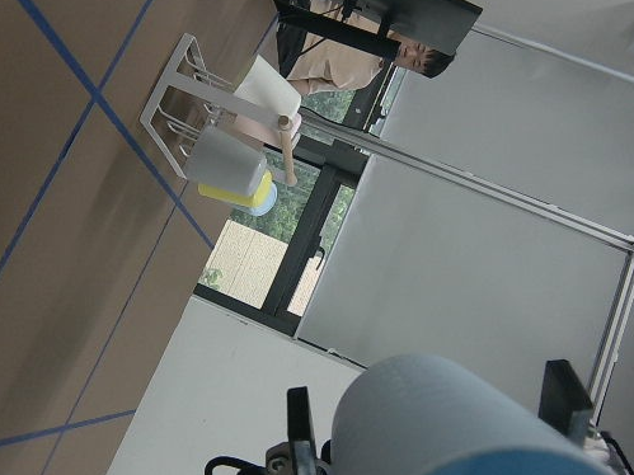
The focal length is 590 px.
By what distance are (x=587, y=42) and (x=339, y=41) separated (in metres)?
1.984

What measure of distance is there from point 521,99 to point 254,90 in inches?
97.76

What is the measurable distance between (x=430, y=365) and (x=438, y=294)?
246.0cm

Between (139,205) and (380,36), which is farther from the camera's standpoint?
(380,36)

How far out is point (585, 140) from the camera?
2887 millimetres

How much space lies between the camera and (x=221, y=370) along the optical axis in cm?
233.4

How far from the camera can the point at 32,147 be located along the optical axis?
0.529 m

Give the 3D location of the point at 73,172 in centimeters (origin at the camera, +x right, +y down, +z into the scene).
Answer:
(-25.8, -6.9, 61.6)

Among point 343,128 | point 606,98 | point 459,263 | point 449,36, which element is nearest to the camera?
point 449,36

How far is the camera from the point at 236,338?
236.2 cm

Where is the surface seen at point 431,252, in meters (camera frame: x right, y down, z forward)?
(0.523, 0.067, 2.726)

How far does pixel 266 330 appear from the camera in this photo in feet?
7.843

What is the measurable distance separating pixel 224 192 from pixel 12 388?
34.2cm

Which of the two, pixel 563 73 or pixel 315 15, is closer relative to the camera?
pixel 315 15

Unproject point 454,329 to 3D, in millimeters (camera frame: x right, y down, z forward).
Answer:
(612, 411, 2667)

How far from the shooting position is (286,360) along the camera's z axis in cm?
234.8

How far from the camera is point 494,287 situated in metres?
2.701

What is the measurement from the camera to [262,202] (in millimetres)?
816

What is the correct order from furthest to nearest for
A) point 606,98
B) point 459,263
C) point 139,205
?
point 606,98
point 459,263
point 139,205

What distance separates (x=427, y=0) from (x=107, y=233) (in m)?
0.637

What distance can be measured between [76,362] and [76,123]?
0.404 metres

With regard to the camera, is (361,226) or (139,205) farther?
(361,226)

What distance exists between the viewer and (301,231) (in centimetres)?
285.0
